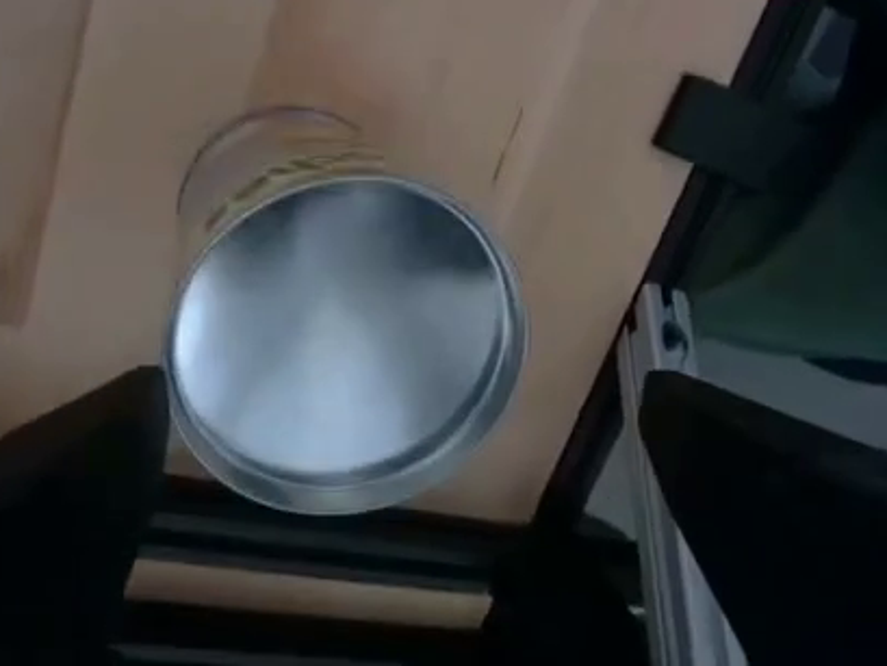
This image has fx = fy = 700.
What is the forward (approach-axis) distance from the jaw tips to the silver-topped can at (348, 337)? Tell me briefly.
2.1 centimeters forward.

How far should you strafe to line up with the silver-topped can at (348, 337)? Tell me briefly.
Should be 1.1 centimeters left.

